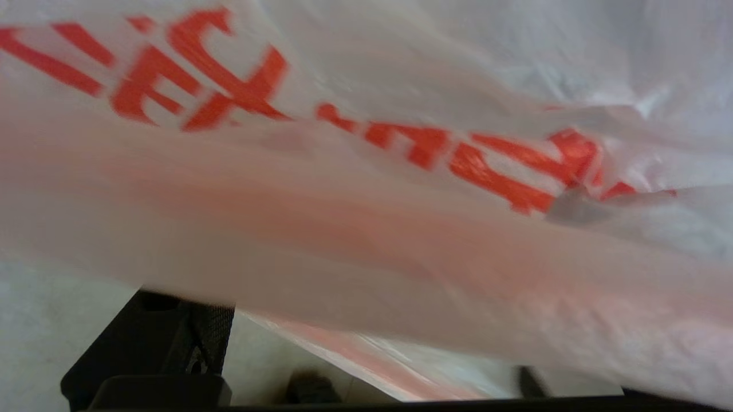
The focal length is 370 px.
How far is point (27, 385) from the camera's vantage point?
44.0cm

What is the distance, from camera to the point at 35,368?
43.4 centimetres

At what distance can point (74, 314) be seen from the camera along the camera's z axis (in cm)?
42.2

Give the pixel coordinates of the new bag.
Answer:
(367, 172)

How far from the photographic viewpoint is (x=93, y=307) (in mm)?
427
